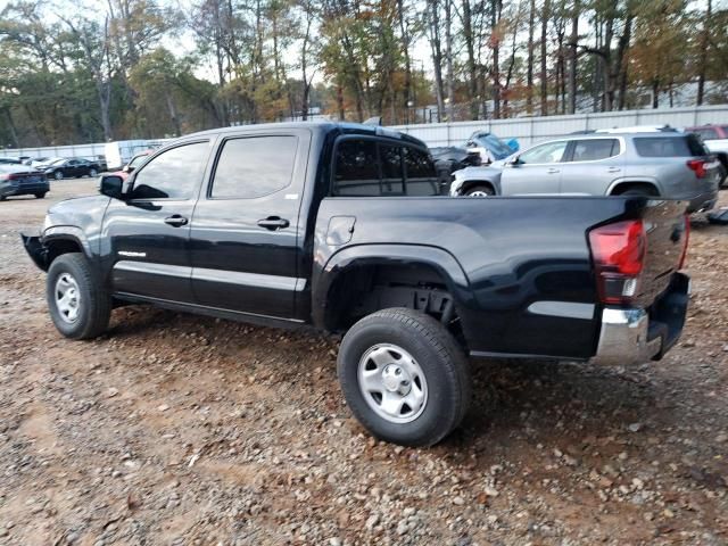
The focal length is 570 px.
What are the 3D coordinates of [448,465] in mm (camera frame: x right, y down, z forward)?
(448, 1020, 2992)

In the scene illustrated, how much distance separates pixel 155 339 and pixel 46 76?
65529 mm

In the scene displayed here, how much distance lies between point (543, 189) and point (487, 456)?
25.1ft

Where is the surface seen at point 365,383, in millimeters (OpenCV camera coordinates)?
(10, 628, 3203)

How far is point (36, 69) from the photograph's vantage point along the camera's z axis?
59156 millimetres

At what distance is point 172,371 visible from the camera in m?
4.36

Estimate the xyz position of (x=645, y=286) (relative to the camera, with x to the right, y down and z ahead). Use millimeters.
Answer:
(1367, 64, 2746)

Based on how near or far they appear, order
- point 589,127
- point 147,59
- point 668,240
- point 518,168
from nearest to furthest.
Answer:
point 668,240, point 518,168, point 589,127, point 147,59

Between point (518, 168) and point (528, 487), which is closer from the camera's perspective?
point (528, 487)

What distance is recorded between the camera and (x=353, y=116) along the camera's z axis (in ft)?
144

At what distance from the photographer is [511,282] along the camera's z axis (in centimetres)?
277

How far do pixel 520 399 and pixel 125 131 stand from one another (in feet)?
241

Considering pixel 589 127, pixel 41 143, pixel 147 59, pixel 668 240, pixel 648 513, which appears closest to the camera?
pixel 648 513

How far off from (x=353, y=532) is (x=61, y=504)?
4.79 ft

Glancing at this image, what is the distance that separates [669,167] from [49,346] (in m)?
8.45

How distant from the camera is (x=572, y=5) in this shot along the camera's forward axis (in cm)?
2853

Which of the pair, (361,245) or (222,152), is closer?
(361,245)

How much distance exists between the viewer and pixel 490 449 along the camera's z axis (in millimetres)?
3133

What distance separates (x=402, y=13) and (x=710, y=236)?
34.1 metres

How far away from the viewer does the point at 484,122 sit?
27.5m

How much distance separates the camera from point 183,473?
3.02 metres

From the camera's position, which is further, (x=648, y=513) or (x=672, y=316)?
(x=672, y=316)

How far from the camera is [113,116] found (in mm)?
65562
